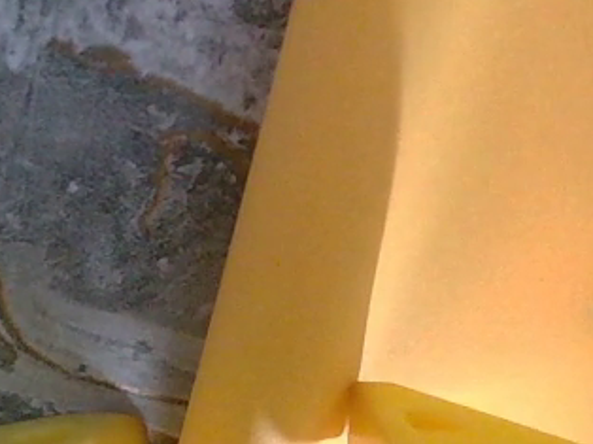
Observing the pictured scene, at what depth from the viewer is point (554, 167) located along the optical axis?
0.293 feet

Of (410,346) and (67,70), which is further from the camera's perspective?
(410,346)

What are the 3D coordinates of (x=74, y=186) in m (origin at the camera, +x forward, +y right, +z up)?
(0.070, -0.022, 0.003)

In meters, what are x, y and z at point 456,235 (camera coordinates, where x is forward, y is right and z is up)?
(0.089, 0.018, -0.001)

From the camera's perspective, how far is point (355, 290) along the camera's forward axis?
3.40 inches

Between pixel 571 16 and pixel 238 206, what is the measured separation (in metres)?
0.04

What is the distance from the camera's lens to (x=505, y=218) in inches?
3.56

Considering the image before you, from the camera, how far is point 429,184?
0.08 metres

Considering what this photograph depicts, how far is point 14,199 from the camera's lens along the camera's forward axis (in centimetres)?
6.9

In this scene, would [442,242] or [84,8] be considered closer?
[84,8]

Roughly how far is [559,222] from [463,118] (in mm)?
22

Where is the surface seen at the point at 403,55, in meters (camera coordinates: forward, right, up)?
(0.074, 0.011, 0.017)

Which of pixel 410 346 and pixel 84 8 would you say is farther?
pixel 410 346

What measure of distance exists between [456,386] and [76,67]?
66 millimetres

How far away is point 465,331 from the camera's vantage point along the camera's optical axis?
0.321 feet

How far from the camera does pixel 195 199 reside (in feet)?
0.25

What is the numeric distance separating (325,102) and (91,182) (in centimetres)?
2.4

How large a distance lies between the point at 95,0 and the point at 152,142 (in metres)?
0.01

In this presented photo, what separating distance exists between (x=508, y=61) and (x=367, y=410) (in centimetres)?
4.1

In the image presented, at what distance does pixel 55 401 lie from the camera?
0.08 meters

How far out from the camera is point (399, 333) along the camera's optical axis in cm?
9.3
